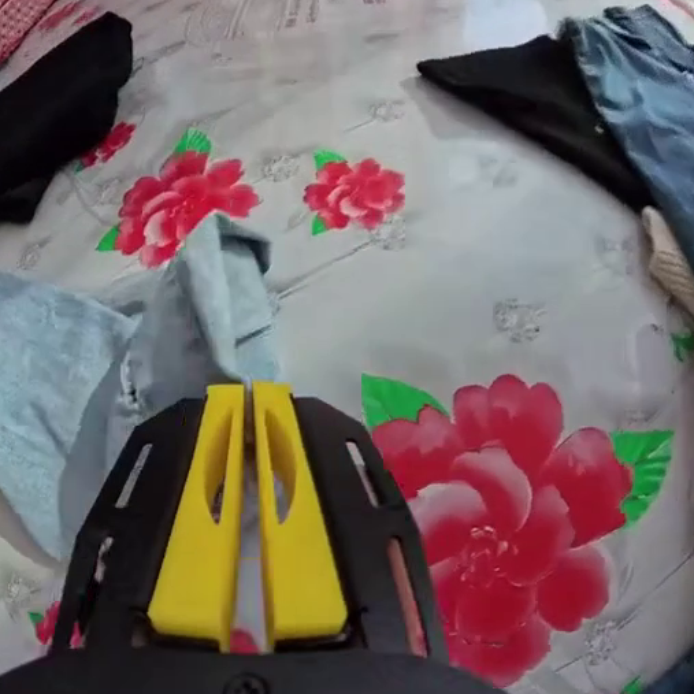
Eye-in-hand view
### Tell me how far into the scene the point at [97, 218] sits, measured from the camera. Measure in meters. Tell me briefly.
Estimated at 0.409 m.

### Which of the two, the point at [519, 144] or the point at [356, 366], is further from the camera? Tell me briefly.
It's the point at [519, 144].

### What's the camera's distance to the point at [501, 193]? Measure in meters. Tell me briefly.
0.368 m from the camera.

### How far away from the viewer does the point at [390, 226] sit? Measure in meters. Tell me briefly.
I'd say 0.365 m.

